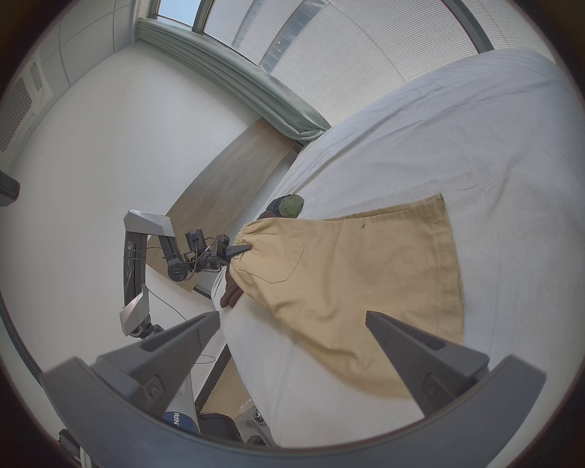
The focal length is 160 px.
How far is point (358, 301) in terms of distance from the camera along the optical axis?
0.646ft

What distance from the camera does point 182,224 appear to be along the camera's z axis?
862mm

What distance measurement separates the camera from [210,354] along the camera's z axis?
0.947m

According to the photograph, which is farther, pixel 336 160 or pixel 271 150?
pixel 271 150

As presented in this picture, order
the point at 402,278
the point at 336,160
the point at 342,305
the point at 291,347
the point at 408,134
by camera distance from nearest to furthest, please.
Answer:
the point at 402,278
the point at 342,305
the point at 291,347
the point at 408,134
the point at 336,160

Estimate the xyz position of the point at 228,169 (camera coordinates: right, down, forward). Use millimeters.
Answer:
(-452, -462, 1030)

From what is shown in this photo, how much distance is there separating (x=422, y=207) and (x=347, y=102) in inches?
48.63

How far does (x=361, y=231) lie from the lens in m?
0.270

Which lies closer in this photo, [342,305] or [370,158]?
[342,305]

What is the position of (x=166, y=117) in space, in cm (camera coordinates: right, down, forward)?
(-97.2, -90.5, 83.3)

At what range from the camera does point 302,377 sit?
7.47 inches

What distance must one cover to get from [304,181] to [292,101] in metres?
0.838

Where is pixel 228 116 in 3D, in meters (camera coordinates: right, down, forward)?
(-0.542, -0.997, 1.085)

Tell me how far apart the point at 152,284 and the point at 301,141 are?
1603 millimetres

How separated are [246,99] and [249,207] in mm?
930

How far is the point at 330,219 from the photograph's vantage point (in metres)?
0.371

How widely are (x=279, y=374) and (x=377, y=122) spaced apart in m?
0.831

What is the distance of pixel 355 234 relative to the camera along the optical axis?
0.906 ft

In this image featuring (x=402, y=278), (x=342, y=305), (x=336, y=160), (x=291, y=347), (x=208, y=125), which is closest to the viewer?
(x=402, y=278)

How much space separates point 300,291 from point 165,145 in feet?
4.316

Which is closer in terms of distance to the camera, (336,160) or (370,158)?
(370,158)

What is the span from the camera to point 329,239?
1.036ft

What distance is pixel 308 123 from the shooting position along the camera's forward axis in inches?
44.42
